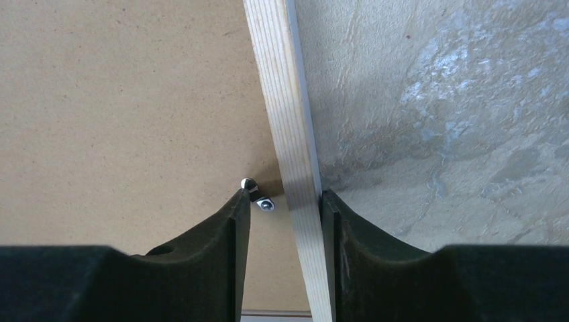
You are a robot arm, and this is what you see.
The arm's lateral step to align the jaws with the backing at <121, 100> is 81 mm left.
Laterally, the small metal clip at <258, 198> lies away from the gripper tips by 16 mm left.
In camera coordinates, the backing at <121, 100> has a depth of 142 mm.
